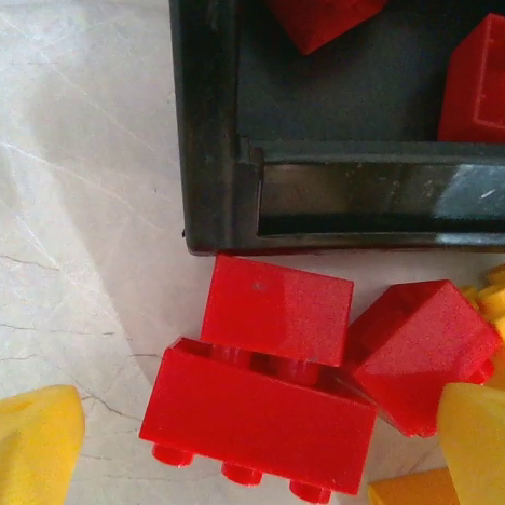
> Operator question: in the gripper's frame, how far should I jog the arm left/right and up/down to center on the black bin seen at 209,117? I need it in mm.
9 mm to the left; 60 mm up
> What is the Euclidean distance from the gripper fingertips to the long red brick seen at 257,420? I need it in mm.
4 mm
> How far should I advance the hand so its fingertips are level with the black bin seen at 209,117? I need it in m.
0.013 m
